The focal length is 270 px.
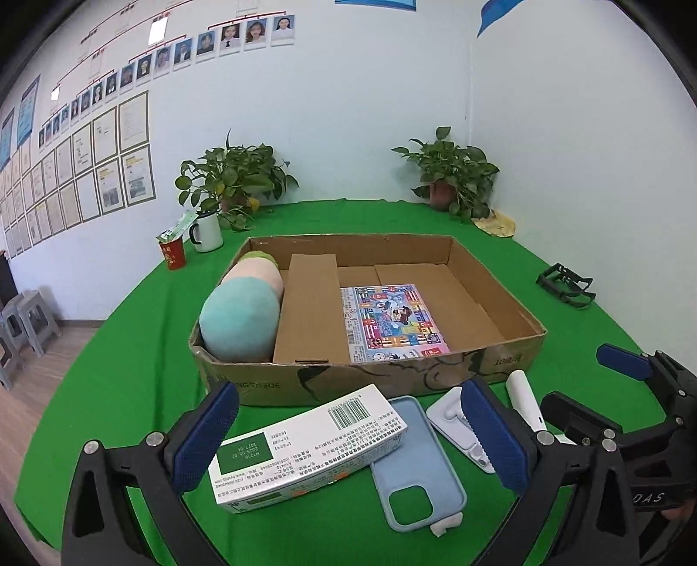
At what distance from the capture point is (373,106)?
3.138 feet

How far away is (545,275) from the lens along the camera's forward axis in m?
0.55

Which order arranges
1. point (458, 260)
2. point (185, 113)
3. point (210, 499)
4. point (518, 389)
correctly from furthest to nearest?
point (185, 113) → point (458, 260) → point (518, 389) → point (210, 499)

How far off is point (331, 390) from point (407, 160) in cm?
116.6

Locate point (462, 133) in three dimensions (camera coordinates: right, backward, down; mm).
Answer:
(567, -1036, -817)

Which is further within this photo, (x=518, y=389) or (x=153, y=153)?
(x=153, y=153)

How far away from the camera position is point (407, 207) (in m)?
1.11

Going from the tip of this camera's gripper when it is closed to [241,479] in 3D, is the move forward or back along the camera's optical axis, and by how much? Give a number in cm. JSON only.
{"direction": "forward", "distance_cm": 4.2}

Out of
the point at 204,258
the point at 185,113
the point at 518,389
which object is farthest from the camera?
the point at 185,113

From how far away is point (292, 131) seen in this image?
3.257ft

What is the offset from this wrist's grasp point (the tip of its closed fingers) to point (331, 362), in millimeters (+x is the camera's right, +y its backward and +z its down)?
(-15, -140, 28)

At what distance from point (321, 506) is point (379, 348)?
0.20 metres

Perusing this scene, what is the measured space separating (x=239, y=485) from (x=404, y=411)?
196mm

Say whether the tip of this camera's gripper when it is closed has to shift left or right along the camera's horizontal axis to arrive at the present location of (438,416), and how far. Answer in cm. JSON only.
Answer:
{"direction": "right", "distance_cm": 10.2}

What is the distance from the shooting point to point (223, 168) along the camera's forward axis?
0.89m

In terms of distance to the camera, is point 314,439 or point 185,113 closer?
point 314,439

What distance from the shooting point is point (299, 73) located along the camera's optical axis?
83.7 centimetres

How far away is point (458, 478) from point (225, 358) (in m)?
0.28

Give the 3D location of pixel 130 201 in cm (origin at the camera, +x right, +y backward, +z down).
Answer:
(-116.2, -101.7, -53.4)

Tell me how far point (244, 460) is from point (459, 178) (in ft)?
3.69

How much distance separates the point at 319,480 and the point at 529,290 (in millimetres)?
599

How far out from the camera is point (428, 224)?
909mm

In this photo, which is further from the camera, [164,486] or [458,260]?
[458,260]

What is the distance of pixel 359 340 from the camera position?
0.34 m

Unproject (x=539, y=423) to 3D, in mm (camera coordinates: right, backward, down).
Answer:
(215, -218, 138)

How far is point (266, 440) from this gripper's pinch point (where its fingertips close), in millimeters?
137

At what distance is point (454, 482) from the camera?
0.672 ft
